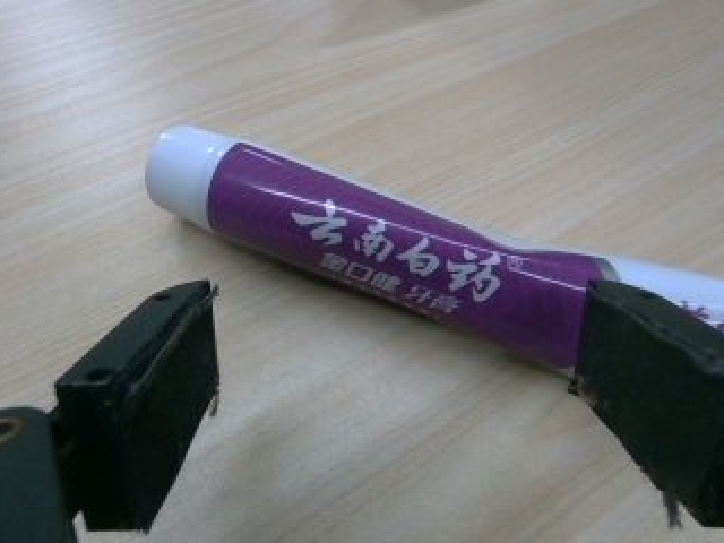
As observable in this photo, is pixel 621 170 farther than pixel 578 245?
Yes

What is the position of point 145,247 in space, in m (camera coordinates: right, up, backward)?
(-0.067, 0.007, -0.153)

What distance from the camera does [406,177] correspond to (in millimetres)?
174

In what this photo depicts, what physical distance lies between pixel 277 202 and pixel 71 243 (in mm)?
73

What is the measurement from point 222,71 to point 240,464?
160 millimetres

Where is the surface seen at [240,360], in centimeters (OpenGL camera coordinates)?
(-3.3, -2.4, -13.4)

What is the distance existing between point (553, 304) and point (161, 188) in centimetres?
11.2

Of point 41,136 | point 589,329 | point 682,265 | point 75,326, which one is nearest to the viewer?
point 589,329

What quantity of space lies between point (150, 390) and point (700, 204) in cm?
18.6

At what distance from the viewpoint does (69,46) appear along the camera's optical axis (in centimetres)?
21.1

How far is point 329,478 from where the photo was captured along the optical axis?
0.117 metres

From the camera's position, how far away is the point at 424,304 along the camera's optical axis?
5.02 inches

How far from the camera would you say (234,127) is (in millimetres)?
185

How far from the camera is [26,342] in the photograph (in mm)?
133

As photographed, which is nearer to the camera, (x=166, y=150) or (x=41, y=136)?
(x=166, y=150)

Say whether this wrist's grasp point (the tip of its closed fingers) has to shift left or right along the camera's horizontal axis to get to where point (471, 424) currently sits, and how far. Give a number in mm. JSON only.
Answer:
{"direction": "right", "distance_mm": 19}

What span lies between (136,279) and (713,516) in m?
0.143

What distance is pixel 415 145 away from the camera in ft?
0.602

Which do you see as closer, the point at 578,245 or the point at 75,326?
the point at 75,326

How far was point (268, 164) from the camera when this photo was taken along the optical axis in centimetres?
13.4

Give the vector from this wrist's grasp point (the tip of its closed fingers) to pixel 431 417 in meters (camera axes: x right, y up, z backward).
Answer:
(0.009, -0.030, -0.013)

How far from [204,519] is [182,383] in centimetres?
5.1

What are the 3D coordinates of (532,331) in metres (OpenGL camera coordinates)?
(0.042, -0.015, -0.121)

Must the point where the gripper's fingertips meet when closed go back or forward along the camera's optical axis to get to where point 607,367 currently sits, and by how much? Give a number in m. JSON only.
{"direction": "back", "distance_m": 0.029}

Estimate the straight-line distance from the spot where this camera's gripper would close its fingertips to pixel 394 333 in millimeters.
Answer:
29

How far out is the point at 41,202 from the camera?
0.161m

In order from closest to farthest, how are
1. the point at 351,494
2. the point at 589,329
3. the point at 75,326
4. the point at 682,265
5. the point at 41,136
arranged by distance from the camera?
1. the point at 589,329
2. the point at 351,494
3. the point at 75,326
4. the point at 682,265
5. the point at 41,136
